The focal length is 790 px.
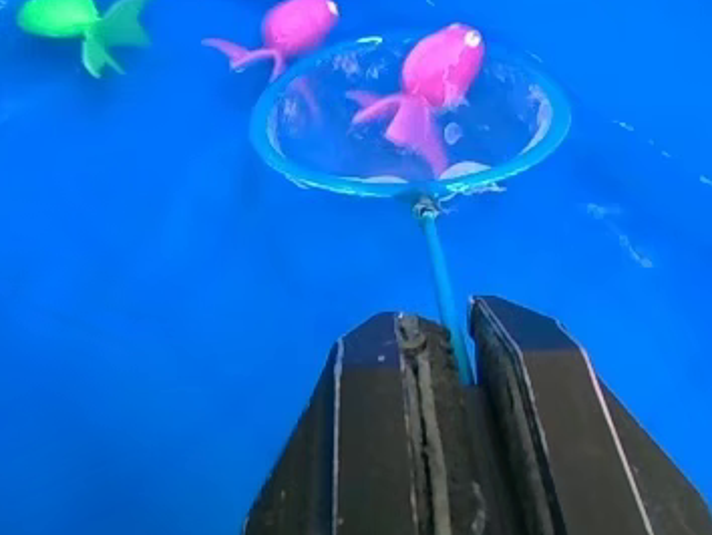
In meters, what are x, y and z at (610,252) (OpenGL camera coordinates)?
(0.063, 0.004, -0.191)

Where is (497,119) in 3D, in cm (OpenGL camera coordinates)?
(3.2, 3.4, -17.8)

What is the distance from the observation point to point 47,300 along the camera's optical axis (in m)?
0.188

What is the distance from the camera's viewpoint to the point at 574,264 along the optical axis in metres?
0.190

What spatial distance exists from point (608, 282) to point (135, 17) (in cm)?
15.7

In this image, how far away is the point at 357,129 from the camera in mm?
181

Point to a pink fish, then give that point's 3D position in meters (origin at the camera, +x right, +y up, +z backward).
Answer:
[435, 73], at (0.019, 0.045, -0.183)

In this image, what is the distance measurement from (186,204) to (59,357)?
0.169 ft

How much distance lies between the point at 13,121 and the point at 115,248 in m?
0.058

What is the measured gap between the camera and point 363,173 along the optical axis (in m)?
0.173

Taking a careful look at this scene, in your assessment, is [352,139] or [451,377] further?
[352,139]

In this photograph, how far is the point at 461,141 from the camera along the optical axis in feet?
0.578

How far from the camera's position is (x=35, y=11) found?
226mm

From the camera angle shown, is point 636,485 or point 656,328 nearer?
point 636,485

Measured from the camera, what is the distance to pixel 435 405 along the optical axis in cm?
7.2

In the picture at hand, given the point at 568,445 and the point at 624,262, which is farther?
the point at 624,262

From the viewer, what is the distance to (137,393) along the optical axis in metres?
0.173

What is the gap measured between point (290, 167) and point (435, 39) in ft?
0.164

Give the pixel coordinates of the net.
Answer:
[411, 119]
